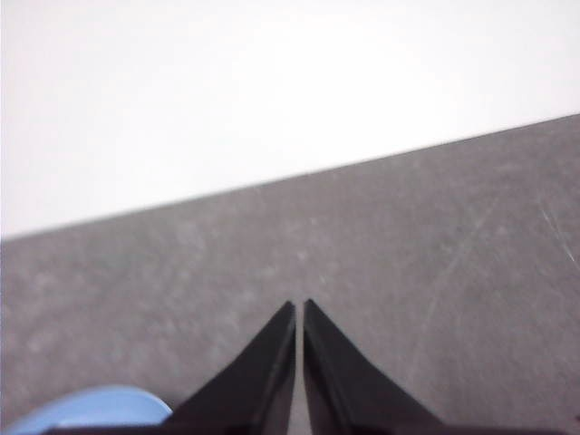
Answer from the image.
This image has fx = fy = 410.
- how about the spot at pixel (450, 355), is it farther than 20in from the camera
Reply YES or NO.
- NO
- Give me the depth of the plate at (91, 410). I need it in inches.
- I'd say 13.5in.
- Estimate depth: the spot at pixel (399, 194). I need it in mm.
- 595mm, roughly.
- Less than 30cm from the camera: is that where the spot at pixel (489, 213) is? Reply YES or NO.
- NO
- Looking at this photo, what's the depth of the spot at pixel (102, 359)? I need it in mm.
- Roughly 422mm.
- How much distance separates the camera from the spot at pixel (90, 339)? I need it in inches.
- The camera is 17.9in from the spot at pixel (90, 339).
